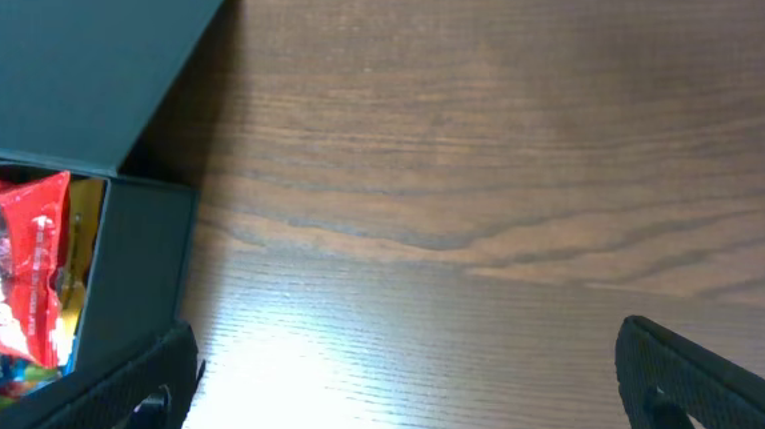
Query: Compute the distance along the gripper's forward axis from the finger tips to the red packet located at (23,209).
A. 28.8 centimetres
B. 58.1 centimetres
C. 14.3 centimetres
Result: C
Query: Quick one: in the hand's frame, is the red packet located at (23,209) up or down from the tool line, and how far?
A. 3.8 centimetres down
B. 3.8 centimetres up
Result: A
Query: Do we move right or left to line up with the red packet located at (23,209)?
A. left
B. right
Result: A
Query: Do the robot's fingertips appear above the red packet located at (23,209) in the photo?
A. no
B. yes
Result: A
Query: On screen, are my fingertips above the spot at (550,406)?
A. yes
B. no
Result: A
